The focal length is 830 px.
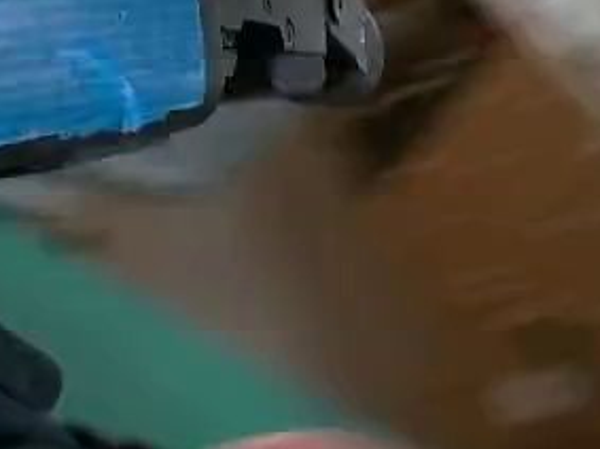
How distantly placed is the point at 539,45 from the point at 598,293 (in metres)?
0.861

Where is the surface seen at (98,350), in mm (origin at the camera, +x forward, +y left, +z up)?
(442, 109, -69)

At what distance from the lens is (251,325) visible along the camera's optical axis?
1.883 metres

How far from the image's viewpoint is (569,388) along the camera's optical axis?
1880 mm

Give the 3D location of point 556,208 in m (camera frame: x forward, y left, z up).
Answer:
(2.371, -0.701, 0.040)

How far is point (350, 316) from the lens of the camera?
7.284 ft

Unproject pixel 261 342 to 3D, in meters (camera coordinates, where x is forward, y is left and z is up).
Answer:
(1.850, 0.087, -0.264)

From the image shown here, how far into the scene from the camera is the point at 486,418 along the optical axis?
201.5cm

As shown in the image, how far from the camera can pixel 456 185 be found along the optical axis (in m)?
2.726

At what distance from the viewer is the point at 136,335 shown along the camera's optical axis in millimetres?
473

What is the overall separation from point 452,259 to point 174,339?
2.199 m

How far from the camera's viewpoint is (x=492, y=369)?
206.2cm

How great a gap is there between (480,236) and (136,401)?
7.285ft

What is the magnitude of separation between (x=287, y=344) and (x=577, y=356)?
2.179 feet

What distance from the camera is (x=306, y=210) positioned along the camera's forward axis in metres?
2.607

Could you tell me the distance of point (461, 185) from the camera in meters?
2.708
